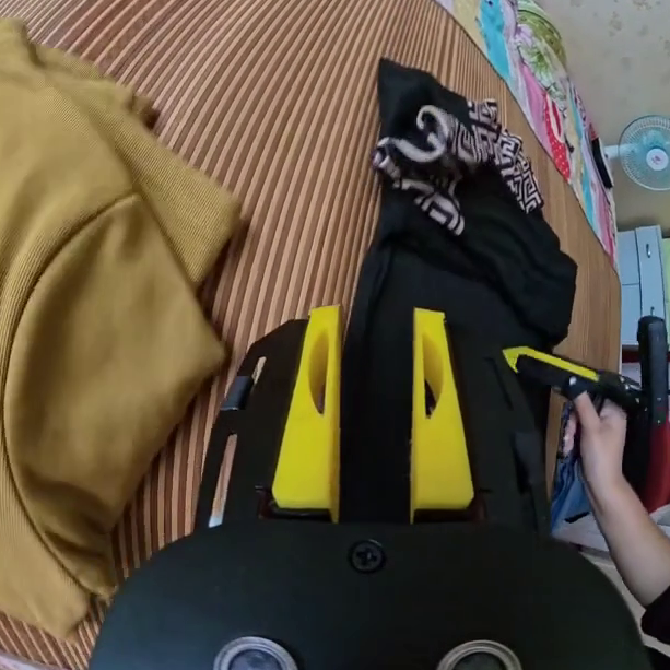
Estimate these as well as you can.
Quick one: point <316, 591> or point <265, 93>, which is farther out from the camera? Tell me briefly.
Between point <265, 93> and point <316, 591>, the greater distance from the camera belongs to point <265, 93>.

Is point <296, 110> out past 100 millimetres from the camera?
Yes.

point <650, 305> vs point <225, 568>, which is further away
Tell me briefly.
Seen from the camera, of point <650, 305> and point <225, 568> the further one is point <650, 305>.

Checking: how far is point <315, 100> from my camera right now in mm? Tell me briefly.
The camera is separated from point <315, 100> by 204 millimetres.

Give me the range from the camera to point <259, 213>. Answer in mm. Tell me briefly.
The estimated depth of point <259, 213> from the camera is 192 millimetres.

need distance point <265, 93> to point <316, 591>
Answer in mm. Tell me briefly.
Measured in 3D, the distance from point <265, 93> to point <316, 591> is 264 millimetres.

